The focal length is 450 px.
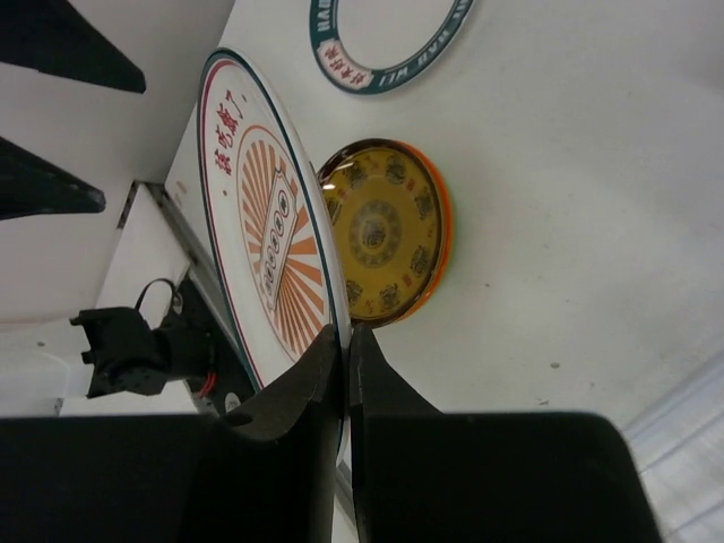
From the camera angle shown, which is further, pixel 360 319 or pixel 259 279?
pixel 360 319

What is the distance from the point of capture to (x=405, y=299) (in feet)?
1.091

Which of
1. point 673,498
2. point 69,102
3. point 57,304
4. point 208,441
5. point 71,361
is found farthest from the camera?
point 57,304

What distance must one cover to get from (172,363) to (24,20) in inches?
13.99

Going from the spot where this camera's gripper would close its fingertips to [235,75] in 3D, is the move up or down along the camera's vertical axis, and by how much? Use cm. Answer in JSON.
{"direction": "up", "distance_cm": 9.7}

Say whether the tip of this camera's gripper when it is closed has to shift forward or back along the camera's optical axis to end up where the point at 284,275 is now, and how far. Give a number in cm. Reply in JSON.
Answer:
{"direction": "forward", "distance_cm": 5.0}

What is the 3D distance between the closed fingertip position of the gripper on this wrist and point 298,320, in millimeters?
53

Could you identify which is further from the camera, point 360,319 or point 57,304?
point 57,304

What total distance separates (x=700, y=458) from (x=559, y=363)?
86 millimetres

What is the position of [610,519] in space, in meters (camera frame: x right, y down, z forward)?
(0.016, 0.016, 0.029)

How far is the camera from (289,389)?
3.51 inches

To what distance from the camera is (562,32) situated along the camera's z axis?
29.0 cm

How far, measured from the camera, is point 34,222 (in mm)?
643

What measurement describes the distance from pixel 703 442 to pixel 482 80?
0.267m

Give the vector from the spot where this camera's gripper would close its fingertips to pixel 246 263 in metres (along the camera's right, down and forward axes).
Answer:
(-0.058, -0.026, 0.091)

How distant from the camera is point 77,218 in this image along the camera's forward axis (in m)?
0.679

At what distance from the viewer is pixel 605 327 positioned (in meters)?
0.273

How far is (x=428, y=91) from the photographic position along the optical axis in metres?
0.355

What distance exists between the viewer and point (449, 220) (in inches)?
12.37

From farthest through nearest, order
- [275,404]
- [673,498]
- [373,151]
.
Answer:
1. [373,151]
2. [673,498]
3. [275,404]

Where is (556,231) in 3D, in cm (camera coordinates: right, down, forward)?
(12.6, -2.8, 29.2)

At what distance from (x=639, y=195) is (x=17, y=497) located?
0.304 metres

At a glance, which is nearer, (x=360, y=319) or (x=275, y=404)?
(x=275, y=404)

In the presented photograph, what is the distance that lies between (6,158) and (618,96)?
0.320m

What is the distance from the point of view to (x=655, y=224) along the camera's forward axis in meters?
0.257

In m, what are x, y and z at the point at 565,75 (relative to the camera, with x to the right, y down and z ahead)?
(0.131, -0.130, 0.289)

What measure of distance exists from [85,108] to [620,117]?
0.623 metres
